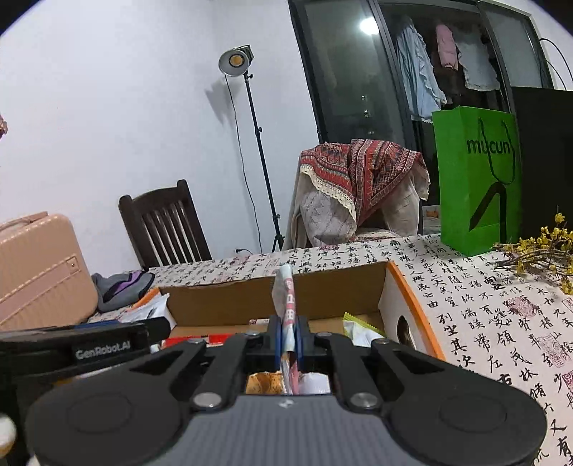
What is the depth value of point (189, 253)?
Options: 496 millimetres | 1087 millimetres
1087 millimetres
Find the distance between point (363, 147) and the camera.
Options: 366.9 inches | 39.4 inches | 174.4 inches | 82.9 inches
39.4 inches
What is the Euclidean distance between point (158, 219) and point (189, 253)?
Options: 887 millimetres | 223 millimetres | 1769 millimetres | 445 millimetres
223 millimetres
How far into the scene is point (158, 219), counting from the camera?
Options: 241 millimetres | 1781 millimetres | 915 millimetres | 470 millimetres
915 millimetres
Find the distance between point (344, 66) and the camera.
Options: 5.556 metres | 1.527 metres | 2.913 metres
1.527 metres
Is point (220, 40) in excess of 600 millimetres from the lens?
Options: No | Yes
Yes
